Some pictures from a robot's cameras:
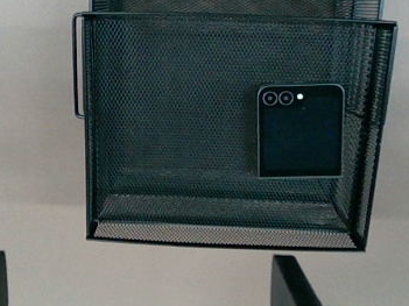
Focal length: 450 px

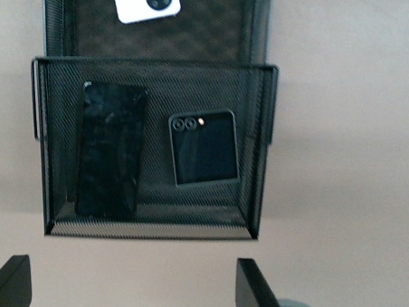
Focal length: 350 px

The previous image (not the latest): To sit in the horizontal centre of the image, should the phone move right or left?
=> left
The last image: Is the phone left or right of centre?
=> left
